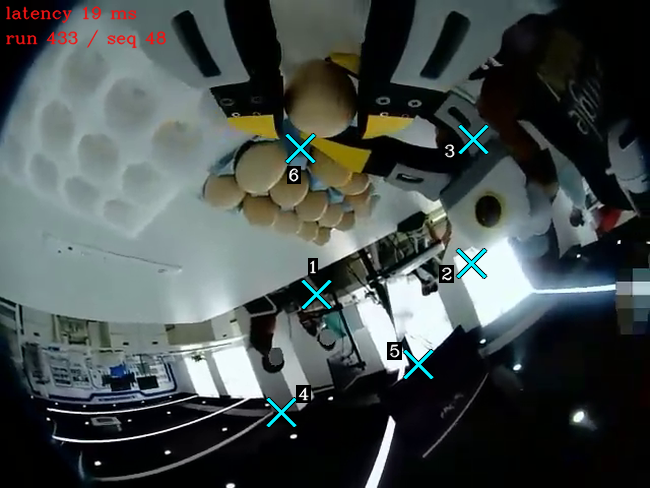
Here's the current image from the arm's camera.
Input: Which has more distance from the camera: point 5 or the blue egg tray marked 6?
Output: point 5
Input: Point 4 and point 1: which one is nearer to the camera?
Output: point 1
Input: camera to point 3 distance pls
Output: roughly 11.7 centimetres
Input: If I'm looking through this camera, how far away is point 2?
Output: roughly 386.1 centimetres
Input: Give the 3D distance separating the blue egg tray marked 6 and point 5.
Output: roughly 88.0 centimetres
